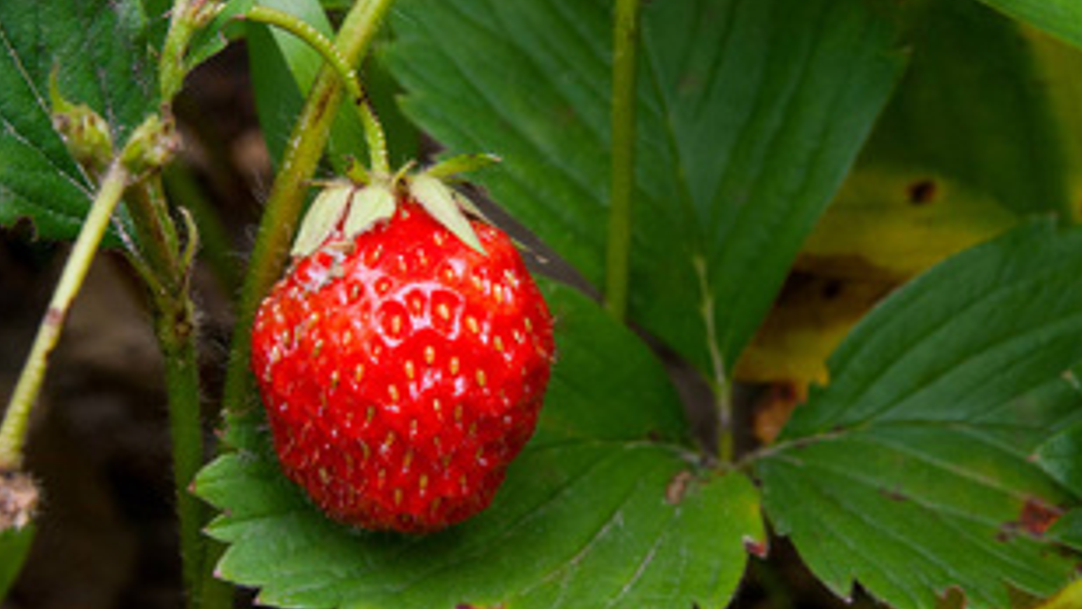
depth of the green leaf @ (530, 544): 10.4 inches
farther object (the surface at (562, 519) | the surface at (1017, 47)): The surface at (1017, 47)
the strawberry stem @ (54, 327) camera range: 8.5 inches
the ripe red strawberry @ (400, 365) camera depth: 9.6 inches
